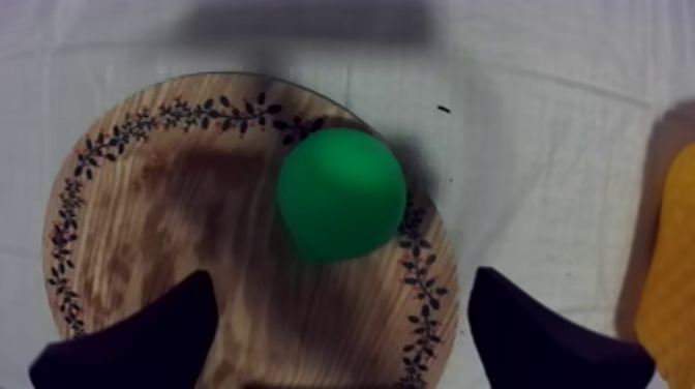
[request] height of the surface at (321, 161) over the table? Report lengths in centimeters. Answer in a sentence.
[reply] It's 6.3 centimetres up.
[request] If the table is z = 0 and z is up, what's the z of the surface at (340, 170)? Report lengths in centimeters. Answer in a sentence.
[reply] It's 6.6 centimetres up.
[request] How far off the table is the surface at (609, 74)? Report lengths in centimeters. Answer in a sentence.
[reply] It's 0.0 centimetres up.
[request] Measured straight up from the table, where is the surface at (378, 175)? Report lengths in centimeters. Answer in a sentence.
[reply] It's 6.4 centimetres up.
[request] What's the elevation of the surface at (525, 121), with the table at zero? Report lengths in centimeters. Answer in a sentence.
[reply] It's 0.0 centimetres up.
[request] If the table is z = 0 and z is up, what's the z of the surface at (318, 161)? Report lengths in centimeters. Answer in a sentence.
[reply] It's 6.3 centimetres up.
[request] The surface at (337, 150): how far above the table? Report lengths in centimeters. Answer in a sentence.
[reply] Its height is 6.2 centimetres.
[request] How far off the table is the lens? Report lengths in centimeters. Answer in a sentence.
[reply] The camera is at 24.0 centimetres.
